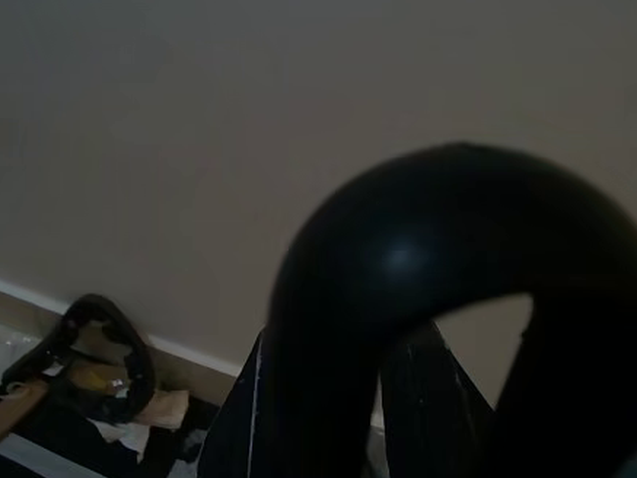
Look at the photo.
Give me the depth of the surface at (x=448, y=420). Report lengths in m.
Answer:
0.072
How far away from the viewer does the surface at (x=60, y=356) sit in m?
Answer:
0.715
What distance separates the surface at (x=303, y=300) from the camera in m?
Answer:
0.050
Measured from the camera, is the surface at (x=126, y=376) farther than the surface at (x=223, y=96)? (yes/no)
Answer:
yes
